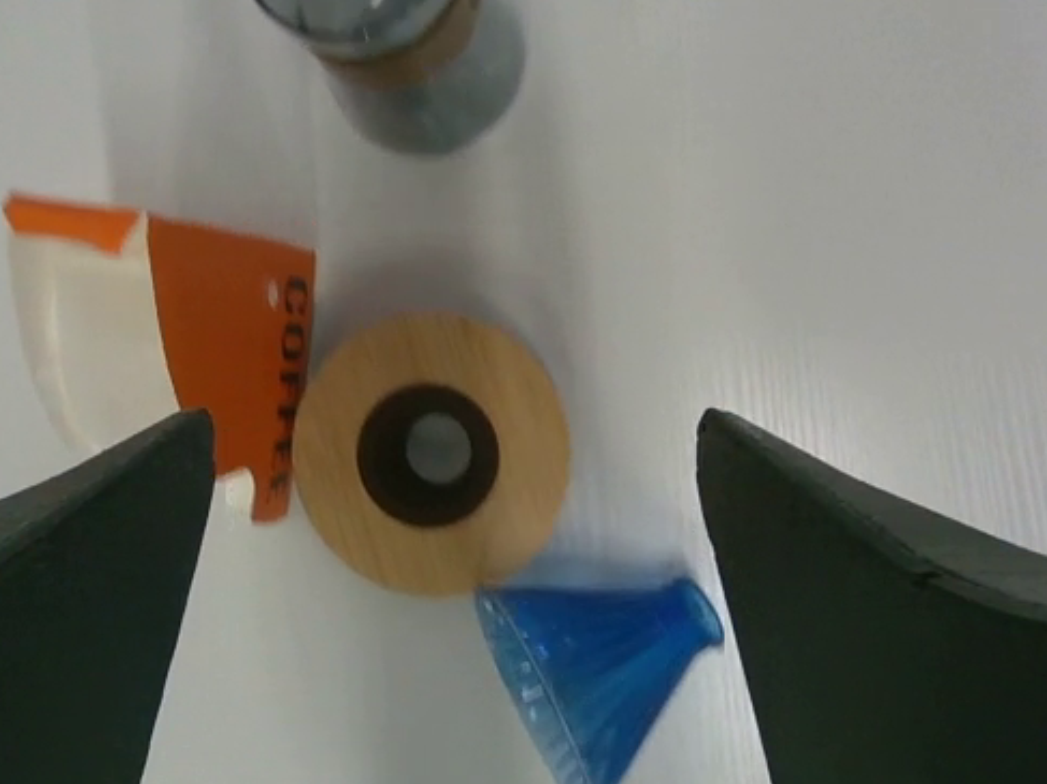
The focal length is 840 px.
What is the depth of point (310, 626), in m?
0.387
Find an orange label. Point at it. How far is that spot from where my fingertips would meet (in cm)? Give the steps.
Where the fingertips would meet: at (452, 429), depth ≈ 14.9 cm
Orange label: at (231, 295), depth ≈ 31.1 cm
Forward = object depth - fingertip depth = 31.1 - 14.9 = 16.2 cm
Right of the fingertips ≈ -8.3 cm
Down from the fingertips ≈ -3.1 cm
Distance = sqrt(forward^2 + right^2 + down^2) = sqrt(16.2^2 + (-8.3)^2 + (-3.1)^2) = 18.5 cm
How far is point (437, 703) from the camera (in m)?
0.375
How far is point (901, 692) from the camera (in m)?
0.081
